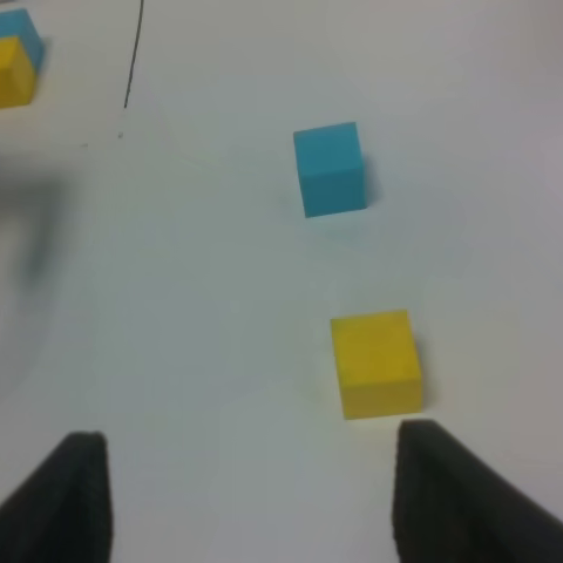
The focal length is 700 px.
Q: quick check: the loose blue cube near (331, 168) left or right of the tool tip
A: right
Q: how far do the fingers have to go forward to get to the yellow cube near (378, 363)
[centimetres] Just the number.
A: 21.4
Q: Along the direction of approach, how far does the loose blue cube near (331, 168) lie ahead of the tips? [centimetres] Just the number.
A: 32.6
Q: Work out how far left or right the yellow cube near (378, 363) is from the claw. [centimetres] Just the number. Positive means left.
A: -7.7
